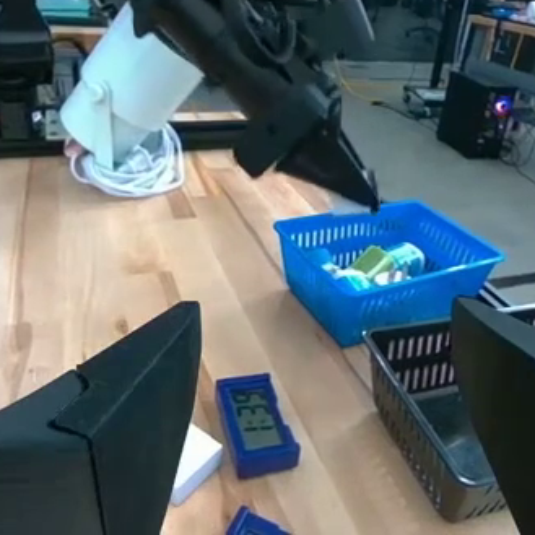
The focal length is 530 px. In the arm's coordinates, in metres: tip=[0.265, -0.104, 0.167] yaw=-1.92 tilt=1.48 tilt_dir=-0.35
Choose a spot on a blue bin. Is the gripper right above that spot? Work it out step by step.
Blue bin: pixel (348, 309)
Spot straight below the gripper: below the picture
Error right in the picture ≈ 0.039 m
Error up in the picture ≈ 0.218 m
Picture right, in the arm's axes = (cos(yaw), sin(yaw)) = (cos(-1.92), sin(-1.92)) = (-0.342, -0.940)
Picture up, in the arm's axes = (-sin(yaw), cos(yaw)) = (0.940, -0.342)
Move = error right * picture right + error up * picture up = 0.039 * (-0.342, -0.940) + 0.218 * (0.940, -0.342) = (0.192, -0.111) m
New position = tip + move = (0.265, -0.104) + (0.192, -0.111) = (0.457, -0.215) m
Distance to move = sqrt(0.192^2 + (-0.111)^2) = 0.222 m
Lined up (within 0.02 m)? 0.222 >= 0.02, so no
